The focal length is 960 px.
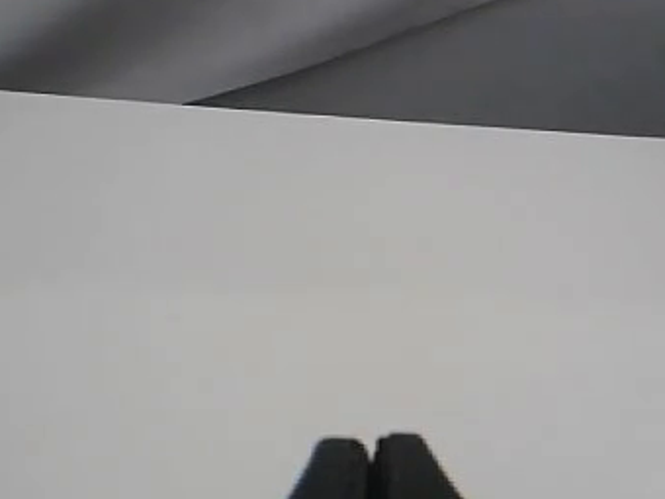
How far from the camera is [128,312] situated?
0.463m

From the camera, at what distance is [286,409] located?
408 mm

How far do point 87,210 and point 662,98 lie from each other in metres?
0.666

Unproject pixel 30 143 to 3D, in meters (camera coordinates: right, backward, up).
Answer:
(-0.186, -0.605, 0.065)

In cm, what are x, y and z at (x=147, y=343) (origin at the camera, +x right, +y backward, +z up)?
(-8.5, -44.3, -4.3)

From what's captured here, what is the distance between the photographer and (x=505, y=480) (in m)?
0.377

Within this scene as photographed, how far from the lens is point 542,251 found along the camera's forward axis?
0.539 metres

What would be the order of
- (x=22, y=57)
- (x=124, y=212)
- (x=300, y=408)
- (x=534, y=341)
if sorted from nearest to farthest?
(x=300, y=408) < (x=534, y=341) < (x=124, y=212) < (x=22, y=57)

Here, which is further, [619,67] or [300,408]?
[619,67]

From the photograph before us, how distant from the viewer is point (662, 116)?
1.000 m

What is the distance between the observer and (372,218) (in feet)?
1.833

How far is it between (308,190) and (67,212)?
0.457 feet

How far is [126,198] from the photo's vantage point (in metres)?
0.556

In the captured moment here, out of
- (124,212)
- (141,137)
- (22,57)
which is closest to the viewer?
(124,212)

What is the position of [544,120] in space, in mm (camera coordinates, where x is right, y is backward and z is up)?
(218, -989, 132)

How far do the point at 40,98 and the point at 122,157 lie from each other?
102 mm

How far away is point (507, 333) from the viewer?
18.38 inches

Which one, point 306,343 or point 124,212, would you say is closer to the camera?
point 306,343

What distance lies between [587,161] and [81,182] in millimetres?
328

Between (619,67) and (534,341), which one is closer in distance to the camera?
(534,341)

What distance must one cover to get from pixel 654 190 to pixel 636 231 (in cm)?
6.3

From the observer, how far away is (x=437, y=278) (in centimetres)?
50.7
